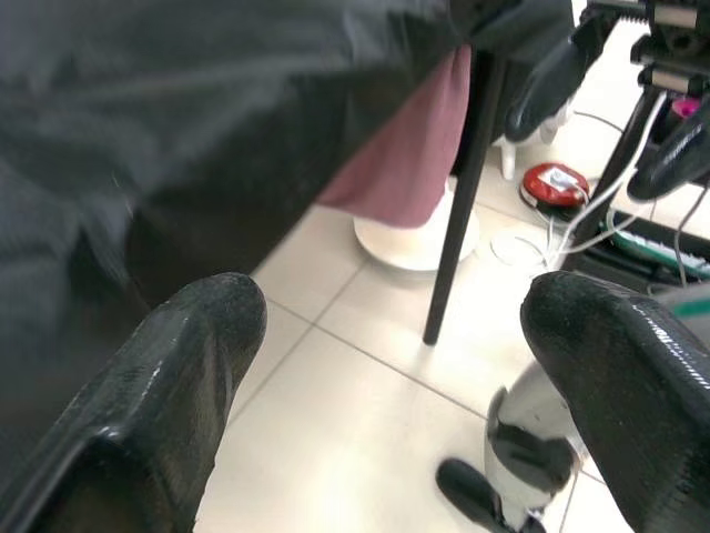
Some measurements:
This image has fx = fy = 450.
i need the depth for the spot at (528,426)
Give it in inches. 18.0 in
Need depth of the black pole at (462,199) from the camera. Give it in inches. 24.7 in
Do you think the spot at (186,360) or the spot at (419,323) is closer to the camera? the spot at (186,360)
